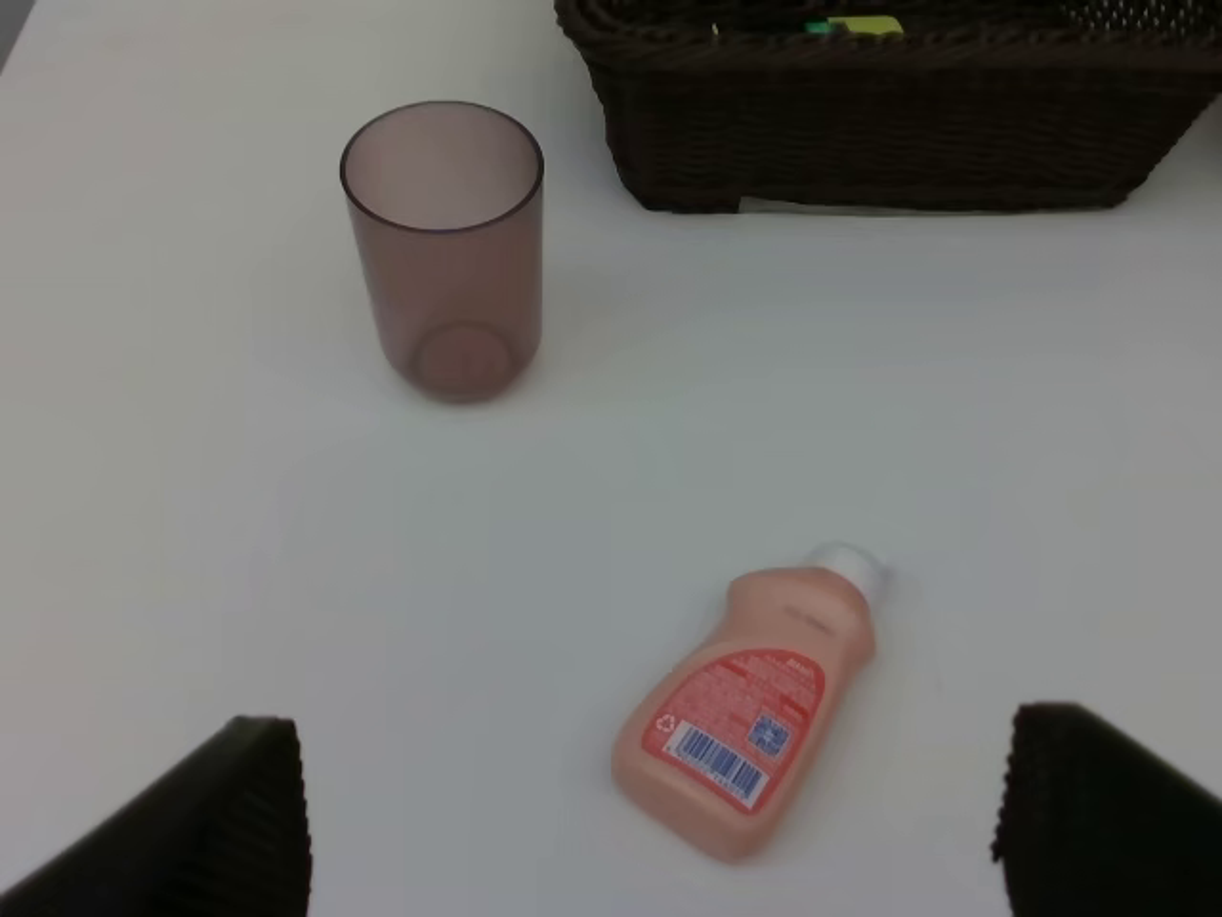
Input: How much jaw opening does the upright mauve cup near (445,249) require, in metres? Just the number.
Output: 0.064
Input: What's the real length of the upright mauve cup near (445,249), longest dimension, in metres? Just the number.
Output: 0.111
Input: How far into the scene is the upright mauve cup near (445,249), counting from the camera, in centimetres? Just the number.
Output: 38.4
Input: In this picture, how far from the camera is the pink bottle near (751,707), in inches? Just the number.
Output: 14.3
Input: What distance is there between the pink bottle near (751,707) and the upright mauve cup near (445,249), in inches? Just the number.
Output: 7.0
